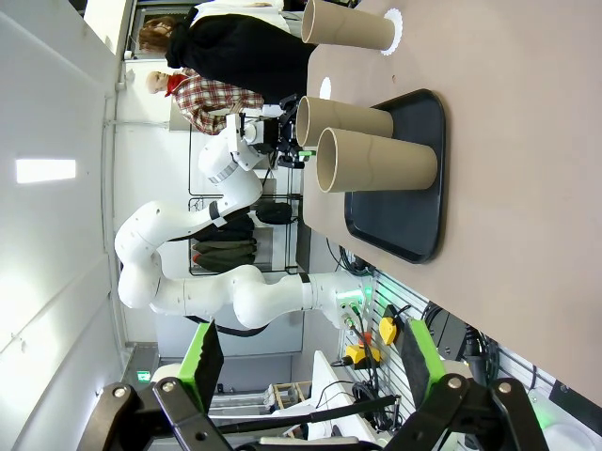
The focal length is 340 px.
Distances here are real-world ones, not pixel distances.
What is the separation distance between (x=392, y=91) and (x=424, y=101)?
111 mm

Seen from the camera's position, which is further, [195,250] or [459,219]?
[195,250]

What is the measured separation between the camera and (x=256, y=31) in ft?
5.37

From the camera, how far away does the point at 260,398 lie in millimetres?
4051

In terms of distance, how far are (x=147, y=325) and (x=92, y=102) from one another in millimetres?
3021

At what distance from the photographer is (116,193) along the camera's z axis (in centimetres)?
397.8

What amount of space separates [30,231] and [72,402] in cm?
167.1

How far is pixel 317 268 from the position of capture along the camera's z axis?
12.404 ft

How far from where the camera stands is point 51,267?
2386 millimetres

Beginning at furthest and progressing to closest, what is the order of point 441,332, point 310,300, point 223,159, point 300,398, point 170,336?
1. point 170,336
2. point 300,398
3. point 310,300
4. point 223,159
5. point 441,332

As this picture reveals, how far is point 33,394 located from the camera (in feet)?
5.77

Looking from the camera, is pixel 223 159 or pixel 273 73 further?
pixel 273 73

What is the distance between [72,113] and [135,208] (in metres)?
1.62

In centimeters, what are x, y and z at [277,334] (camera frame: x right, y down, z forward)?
(-32.4, 134.5, 439.4)

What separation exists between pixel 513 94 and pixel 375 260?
1.359ft

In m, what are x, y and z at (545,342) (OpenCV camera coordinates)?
(0.246, 0.110, 0.271)

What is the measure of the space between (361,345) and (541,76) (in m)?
0.84

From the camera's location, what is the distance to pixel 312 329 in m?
4.08

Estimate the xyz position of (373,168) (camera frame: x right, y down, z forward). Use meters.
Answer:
(0.091, -0.083, 0.420)

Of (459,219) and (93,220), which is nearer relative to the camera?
(459,219)

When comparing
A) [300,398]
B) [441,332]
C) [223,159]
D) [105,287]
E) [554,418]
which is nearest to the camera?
[554,418]

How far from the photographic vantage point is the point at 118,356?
3.96m

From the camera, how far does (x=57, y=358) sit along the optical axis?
227.9cm
